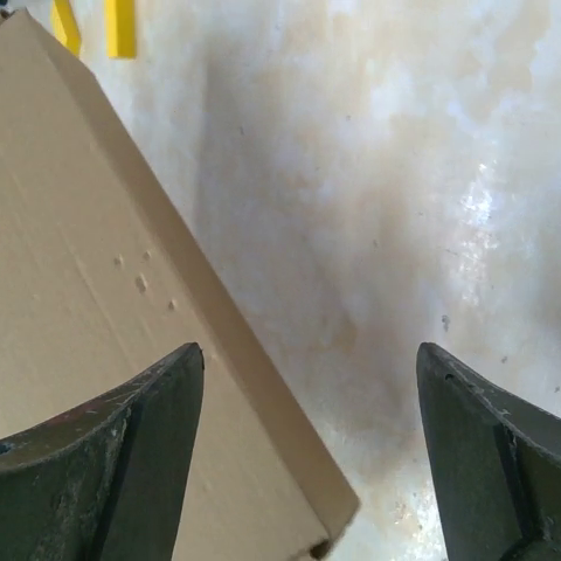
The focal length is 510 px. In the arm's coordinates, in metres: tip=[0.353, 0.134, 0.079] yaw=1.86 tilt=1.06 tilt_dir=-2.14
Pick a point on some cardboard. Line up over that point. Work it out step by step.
Cardboard: pixel (22, 279)
Spot straight below the gripper: (440, 323)
Gap right in the picture ≈ -0.126 m
Gap up in the picture ≈ 0.012 m
Picture right, in the arm's axes = (cos(yaw), sin(yaw)) = (cos(1.86), sin(1.86)) = (-0.285, 0.958)
Picture up, in the arm's axes = (-sin(yaw), cos(yaw)) = (-0.958, -0.285)
Move = gap right · picture right + gap up · picture up = -0.126 · (-0.285, 0.958) + 0.012 · (-0.958, -0.285) = (0.024, -0.124) m
Goal = tip + move = (0.353, 0.134) + (0.024, -0.124) = (0.377, 0.010) m
Distance to move = √(0.024² + (-0.124)²) = 0.126 m
Lined up before the move (within 0.02 m)? 0.126 ≥ 0.02, so no
